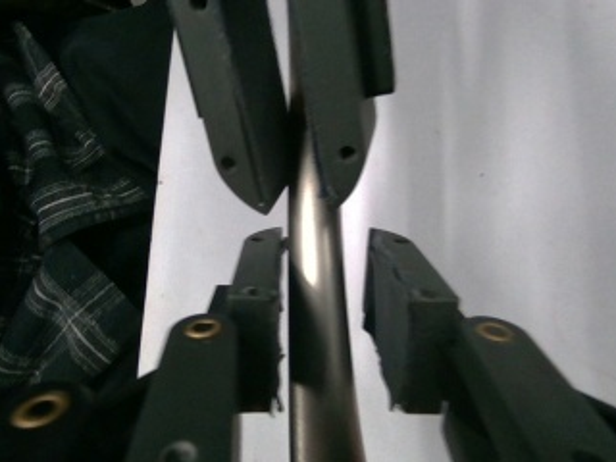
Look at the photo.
the spot at pixel column 528, row 139 camera distance	14.8 centimeters
the spot at pixel column 522, row 99 camera distance	15.2 centimeters
the spot at pixel column 47, row 52 depth value	29.8 centimeters
the spot at pixel column 599, row 137 camera depth	14.3 centimeters
lens-to-spot at pixel column 303, row 116 distance	9.6 centimeters
